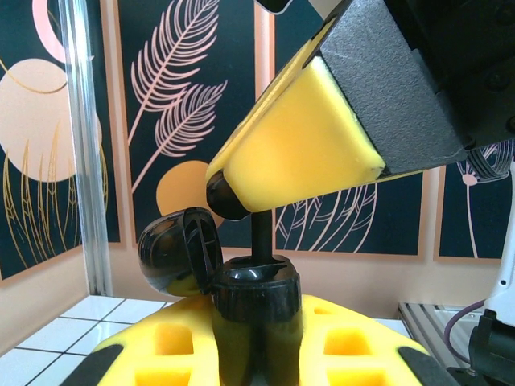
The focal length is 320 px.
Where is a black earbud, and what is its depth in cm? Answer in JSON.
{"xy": [229, 197], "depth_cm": 8.6}
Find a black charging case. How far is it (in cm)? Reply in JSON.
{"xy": [256, 292], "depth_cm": 6.4}
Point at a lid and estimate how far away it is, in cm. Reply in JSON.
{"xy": [179, 252], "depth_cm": 7.3}
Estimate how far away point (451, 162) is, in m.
0.087
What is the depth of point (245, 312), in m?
0.064
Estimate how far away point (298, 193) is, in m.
0.081
